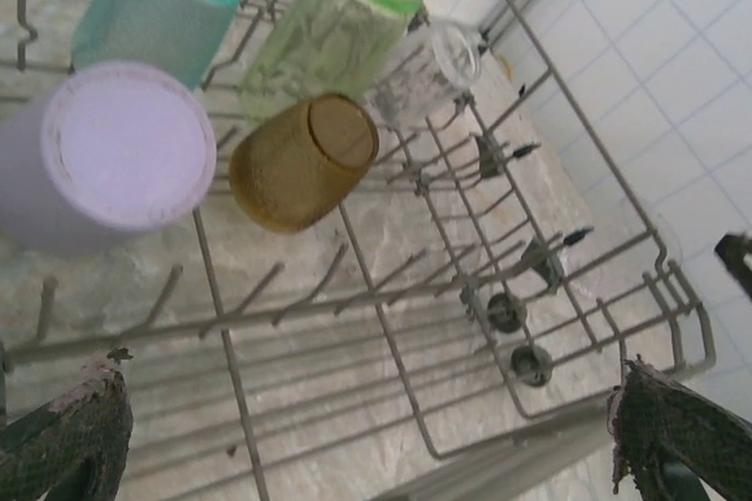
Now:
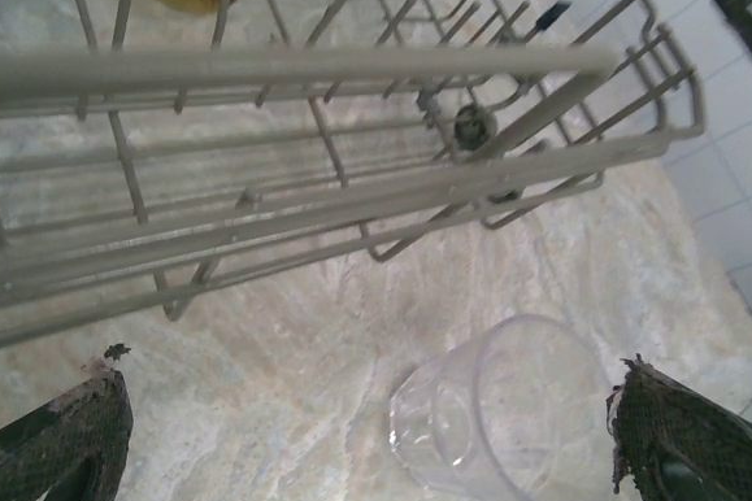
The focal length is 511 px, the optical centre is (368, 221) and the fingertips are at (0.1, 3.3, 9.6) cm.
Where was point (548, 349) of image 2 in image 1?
out of view
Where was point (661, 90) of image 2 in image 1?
[675, 313]
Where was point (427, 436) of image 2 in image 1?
out of view
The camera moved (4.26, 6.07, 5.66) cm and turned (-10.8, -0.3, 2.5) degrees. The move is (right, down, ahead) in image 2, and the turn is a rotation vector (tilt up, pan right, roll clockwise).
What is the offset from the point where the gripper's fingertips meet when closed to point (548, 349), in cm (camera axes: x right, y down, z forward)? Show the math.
Same point in image 1: out of view, so can't triangulate
Estimated depth ~ 28.6 cm
Right of the camera = (x - centre x) * depth / focal length = (548 - 368) * 28.6 / 511 = 10.1 cm
Down from the camera = (y - centre y) * depth / focal length = (349 - 221) * 28.6 / 511 = 7.2 cm
Offset = (right, down, depth) - fingertips = (10.1, 7.2, 28.6) - (0.1, 3.3, 9.6) = (10.0, 3.9, 19.0) cm
Between the fingers? no
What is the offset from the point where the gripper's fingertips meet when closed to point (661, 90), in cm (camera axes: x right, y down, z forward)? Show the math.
Same point in image 1: (675, 313)
Lens distortion: small
Without the rotation = (675, 313) rotated by (10.8, 0.3, -2.5) degrees = (676, 203)
Disparity in y = 203 - 90 = 113 px
Pixels from centre = 203 - 221 = -18 px
Depth = (focal length * move down - pixels from centre * move ahead) / disparity = (511 * 6.07 - (-18) * 5.66) / 113 = (3101.77 - (-101.88)) / 113 = 3203.65 / 113 = 28.4 cm
Right of the camera ~ 16.5 cm
Down from the camera ~ -7.4 cm
Offset = (right, down, depth) - fingertips = (16.5, -7.4, 28.4) - (0.1, 3.3, 9.6) = (16.4, -10.7, 18.8) cm
Between the fingers? no
